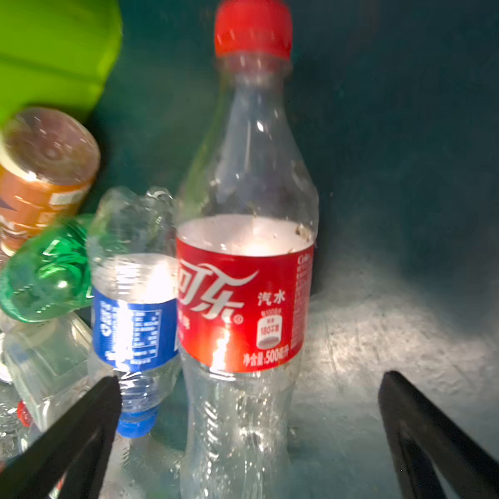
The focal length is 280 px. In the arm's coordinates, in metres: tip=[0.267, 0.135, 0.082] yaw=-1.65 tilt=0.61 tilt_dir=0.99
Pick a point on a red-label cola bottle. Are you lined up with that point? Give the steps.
Red-label cola bottle: pixel (244, 293)
Spot straight below the gripper: (260, 360)
Offset right in the image ≈ -0.005 m
Offset up in the image ≈ 0.026 m
Image right, in the arm's axes = (cos(yaw), sin(yaw)) = (cos(-1.65), sin(-1.65)) = (-0.079, -0.997)
Image up, in the arm's axes = (-sin(yaw), cos(yaw)) = (0.997, -0.079)
Move = offset right × image right + offset up × image up = -0.005 × (-0.079, -0.997) + 0.026 × (0.997, -0.079) = (0.026, 0.003) m
Goal = tip + move = (0.267, 0.135) + (0.026, 0.003) = (0.293, 0.138) m
Length of the move = √(0.026² + 0.003²) = 0.026 m
Lined up (within 0.02 m)? 0.026 ≥ 0.02, so no
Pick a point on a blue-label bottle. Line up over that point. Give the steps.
Blue-label bottle: pixel (134, 324)
Spot straight below the gripper: (260, 360)
Offset right in the image ≈ -0.076 m
Offset up in the image ≈ -0.007 m (measured in the arm's xy plane; from this camera angle, the point appears above the landing spot)
Image right, in the arm's axes = (cos(yaw), sin(yaw)) = (cos(-1.65), sin(-1.65)) = (-0.079, -0.997)
Image up, in the arm's axes = (-sin(yaw), cos(yaw)) = (0.997, -0.079)
Move = offset right × image right + offset up × image up = -0.076 × (-0.079, -0.997) + (-0.007) × (0.997, -0.079) = (-0.001, 0.076) m
Goal = tip + move = (0.267, 0.135) + (-0.001, 0.076) = (0.266, 0.211) m
Length of the move = √((-0.001)² + 0.076²) = 0.076 m
Lined up before moving (within 0.02 m)? 0.076 ≥ 0.02, so no
